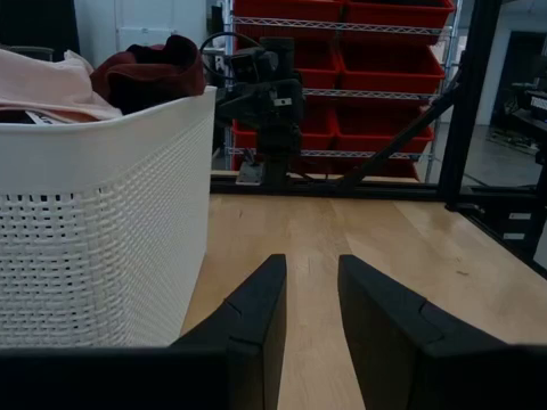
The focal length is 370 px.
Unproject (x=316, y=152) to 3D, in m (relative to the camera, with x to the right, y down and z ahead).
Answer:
(0.250, -0.306, 2.139)

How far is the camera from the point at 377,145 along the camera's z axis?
211.6 centimetres

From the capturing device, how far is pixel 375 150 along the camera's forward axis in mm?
2135

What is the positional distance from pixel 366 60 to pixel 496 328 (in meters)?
2.01

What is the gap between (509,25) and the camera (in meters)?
4.98

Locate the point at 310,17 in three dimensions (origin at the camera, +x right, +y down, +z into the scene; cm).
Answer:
(19.6, -98.3, 193.1)

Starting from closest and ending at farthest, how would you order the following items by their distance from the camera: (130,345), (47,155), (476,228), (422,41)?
(47,155) < (130,345) < (476,228) < (422,41)

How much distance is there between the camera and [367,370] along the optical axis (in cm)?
8.2

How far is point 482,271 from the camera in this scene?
0.49 m

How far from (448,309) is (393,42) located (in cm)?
198.5

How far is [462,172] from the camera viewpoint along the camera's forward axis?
0.75 meters

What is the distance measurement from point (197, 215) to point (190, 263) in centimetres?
5.2

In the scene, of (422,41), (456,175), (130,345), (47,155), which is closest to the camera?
(47,155)

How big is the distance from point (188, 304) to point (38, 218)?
28.1 centimetres

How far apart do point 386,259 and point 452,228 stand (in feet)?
0.64

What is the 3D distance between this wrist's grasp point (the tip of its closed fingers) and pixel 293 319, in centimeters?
29.2

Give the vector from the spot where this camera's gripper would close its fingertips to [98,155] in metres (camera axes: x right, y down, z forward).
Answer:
(-0.081, -0.039, 0.036)

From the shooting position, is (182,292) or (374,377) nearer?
(374,377)

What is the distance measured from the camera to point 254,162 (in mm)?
894

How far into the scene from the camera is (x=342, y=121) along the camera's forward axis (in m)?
2.21

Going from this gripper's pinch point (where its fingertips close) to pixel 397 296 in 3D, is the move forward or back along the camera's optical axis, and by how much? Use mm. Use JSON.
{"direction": "back", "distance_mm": 32}

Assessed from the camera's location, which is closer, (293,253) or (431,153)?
(293,253)

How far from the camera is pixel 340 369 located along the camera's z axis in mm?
318

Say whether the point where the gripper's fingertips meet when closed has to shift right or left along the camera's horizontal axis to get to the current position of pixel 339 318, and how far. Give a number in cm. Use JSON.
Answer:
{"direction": "right", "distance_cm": 5.6}

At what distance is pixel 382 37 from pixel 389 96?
0.32 m

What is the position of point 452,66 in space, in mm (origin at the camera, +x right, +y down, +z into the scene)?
(1058, -815, 2137)
